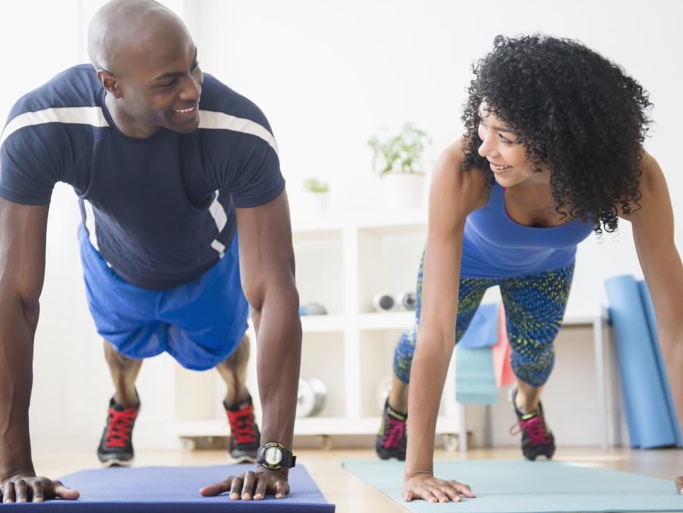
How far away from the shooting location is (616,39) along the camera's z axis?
12.7ft

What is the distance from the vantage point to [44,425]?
3.64 meters

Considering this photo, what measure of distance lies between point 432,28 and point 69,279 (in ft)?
7.62

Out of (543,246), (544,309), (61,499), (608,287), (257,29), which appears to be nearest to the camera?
(61,499)

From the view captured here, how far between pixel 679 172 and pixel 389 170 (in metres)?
1.39

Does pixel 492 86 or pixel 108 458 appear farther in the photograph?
pixel 108 458

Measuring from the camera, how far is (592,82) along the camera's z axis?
1.47 meters

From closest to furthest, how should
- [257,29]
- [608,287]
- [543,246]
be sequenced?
[543,246], [608,287], [257,29]

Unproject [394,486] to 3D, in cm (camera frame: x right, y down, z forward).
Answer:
(12, 53, 177)

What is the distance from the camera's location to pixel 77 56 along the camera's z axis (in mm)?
4003

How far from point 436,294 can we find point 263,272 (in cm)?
37

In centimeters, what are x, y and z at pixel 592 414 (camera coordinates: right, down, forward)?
(120, 75, 369)

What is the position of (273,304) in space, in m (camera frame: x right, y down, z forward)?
(-0.14, 0.10, 1.62)

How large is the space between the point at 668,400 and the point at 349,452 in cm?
142

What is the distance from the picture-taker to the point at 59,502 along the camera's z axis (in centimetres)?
133

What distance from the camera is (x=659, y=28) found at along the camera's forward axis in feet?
12.5

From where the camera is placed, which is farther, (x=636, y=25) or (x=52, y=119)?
(x=636, y=25)

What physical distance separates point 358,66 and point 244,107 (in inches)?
110

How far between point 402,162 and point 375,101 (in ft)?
1.85

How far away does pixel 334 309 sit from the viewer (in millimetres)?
4218

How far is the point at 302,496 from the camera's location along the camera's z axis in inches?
58.6

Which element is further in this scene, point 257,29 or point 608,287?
point 257,29

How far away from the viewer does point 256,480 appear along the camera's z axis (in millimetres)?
1466
